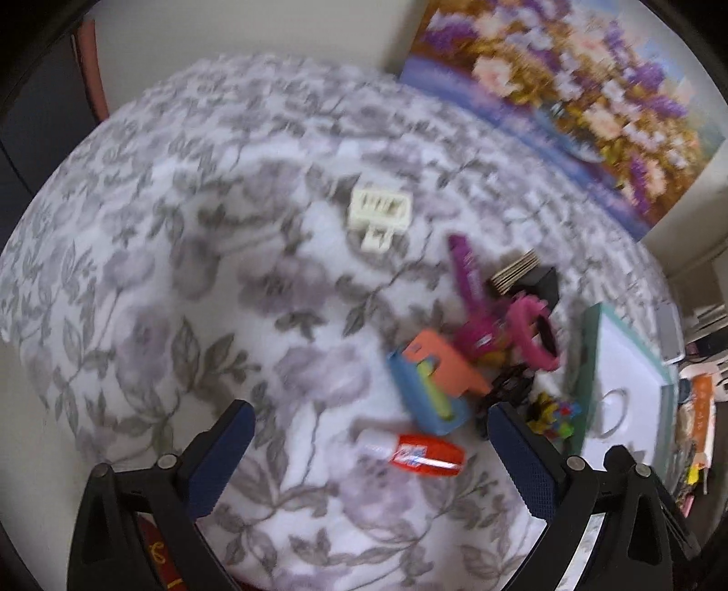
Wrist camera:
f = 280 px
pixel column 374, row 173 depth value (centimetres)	27
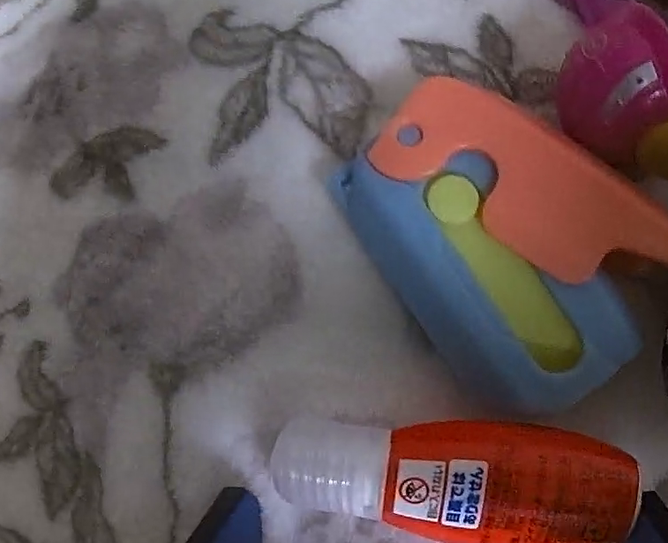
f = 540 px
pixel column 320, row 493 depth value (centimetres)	10
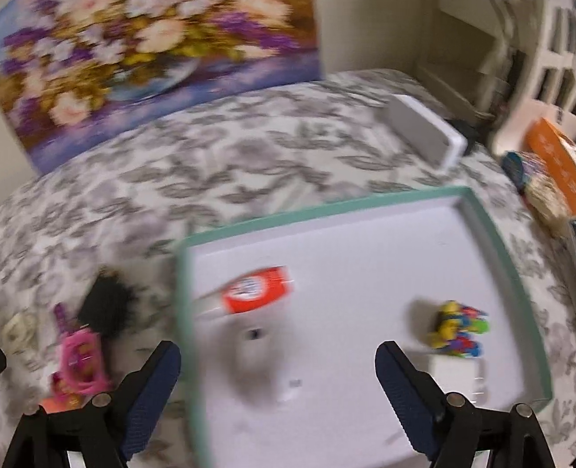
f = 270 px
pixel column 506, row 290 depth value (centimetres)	20
